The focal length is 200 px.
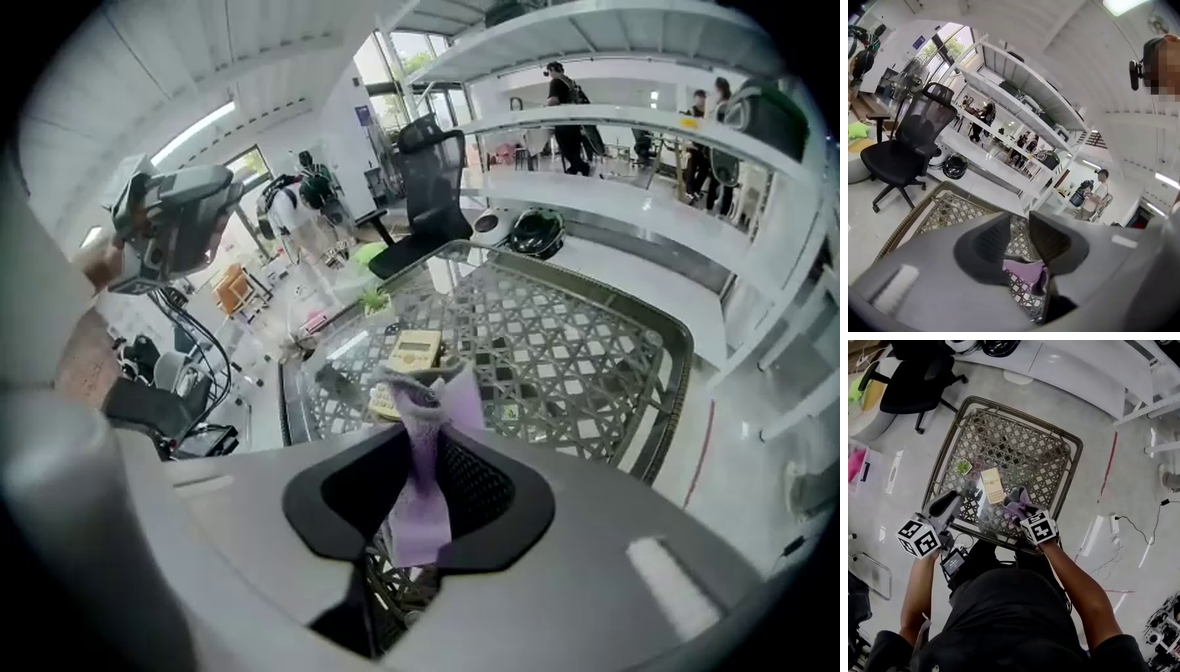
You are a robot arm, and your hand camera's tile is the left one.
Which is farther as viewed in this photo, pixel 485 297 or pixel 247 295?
pixel 247 295

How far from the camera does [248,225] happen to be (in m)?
2.917

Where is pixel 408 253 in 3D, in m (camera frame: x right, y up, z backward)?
(-0.075, 0.441, -1.109)

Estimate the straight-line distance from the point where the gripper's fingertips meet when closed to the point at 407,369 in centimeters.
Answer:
18.5

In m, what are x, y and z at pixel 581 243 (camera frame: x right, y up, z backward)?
(1.152, 0.617, -1.121)

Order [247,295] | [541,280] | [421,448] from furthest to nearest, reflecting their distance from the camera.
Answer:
[247,295], [541,280], [421,448]

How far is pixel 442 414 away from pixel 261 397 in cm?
193.9

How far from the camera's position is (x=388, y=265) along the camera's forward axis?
3.550ft

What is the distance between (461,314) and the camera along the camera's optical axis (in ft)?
1.244

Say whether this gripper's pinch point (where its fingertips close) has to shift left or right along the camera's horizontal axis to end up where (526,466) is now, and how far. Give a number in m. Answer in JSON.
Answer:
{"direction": "right", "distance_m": 0.045}

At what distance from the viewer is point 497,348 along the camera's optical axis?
302mm

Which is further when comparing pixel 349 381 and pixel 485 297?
pixel 485 297

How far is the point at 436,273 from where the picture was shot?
1.635 ft

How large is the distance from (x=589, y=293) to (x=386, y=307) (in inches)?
15.20

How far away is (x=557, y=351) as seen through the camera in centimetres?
26.2

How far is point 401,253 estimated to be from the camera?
1140mm

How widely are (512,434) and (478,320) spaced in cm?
20.4

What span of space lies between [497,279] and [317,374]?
0.437 metres

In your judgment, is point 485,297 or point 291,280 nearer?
point 485,297

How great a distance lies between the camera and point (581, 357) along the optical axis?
239 millimetres

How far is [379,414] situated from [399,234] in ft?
8.233

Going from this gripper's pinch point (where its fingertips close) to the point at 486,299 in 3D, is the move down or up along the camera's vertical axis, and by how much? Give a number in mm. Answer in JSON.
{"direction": "up", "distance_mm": 112}

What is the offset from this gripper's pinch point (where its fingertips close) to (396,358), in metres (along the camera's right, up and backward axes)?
(-0.035, 0.005, -0.208)

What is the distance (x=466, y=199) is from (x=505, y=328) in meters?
1.902

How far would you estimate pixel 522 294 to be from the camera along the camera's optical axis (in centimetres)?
36.2

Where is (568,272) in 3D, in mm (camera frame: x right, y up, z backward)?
(301, 116, -340)

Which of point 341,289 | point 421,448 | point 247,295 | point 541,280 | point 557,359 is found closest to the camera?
point 421,448
